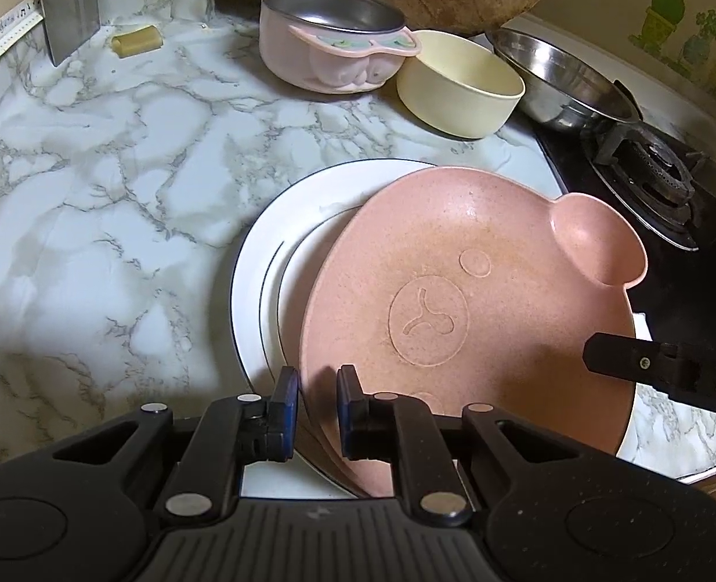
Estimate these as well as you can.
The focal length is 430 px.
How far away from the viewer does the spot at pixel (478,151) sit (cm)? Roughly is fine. Maybe 36 cm.
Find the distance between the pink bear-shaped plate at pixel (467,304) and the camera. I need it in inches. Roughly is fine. Close to 9 in.
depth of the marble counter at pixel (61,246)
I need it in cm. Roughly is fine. I'd estimate 21 cm.
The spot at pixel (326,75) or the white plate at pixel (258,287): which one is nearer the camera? Should be the white plate at pixel (258,287).
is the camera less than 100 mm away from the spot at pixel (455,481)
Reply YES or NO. YES
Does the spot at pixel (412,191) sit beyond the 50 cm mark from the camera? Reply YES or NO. NO
